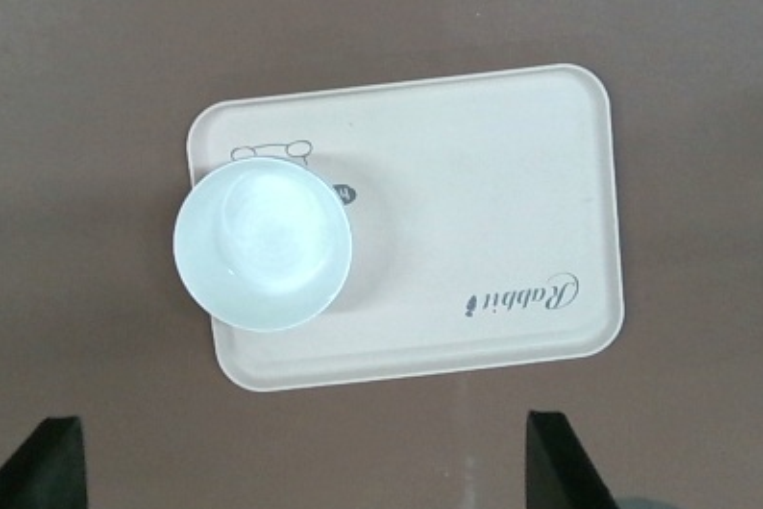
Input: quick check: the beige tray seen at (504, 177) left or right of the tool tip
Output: Right.
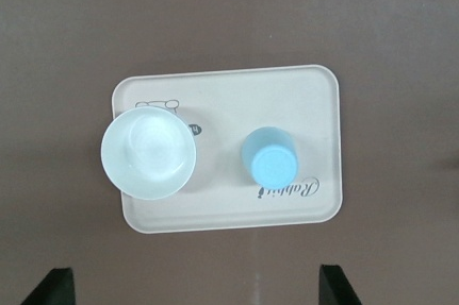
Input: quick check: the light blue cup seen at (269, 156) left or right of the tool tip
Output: Right.
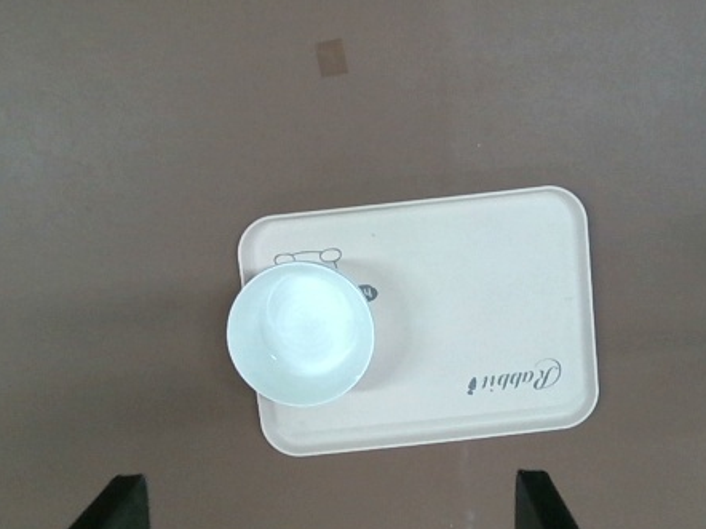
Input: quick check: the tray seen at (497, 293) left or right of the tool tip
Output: Right.
